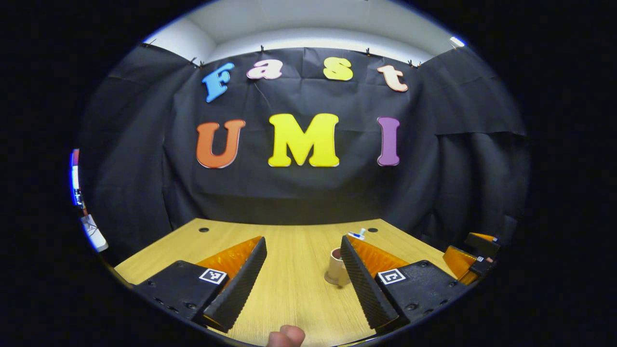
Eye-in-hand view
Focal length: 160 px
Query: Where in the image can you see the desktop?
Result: (294, 279)
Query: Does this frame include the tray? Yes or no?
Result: No.
